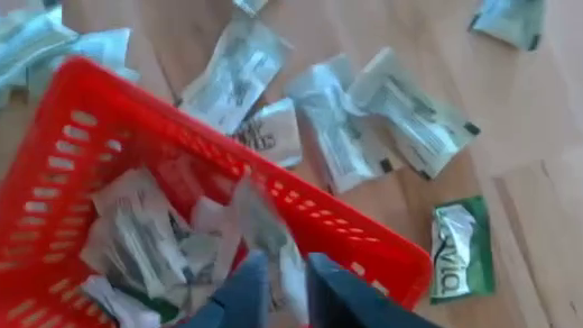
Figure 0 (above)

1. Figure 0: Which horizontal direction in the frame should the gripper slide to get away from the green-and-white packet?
left
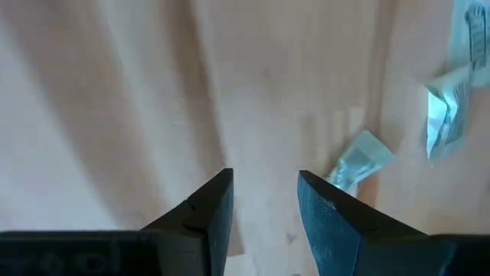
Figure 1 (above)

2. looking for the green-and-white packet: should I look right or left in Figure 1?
right
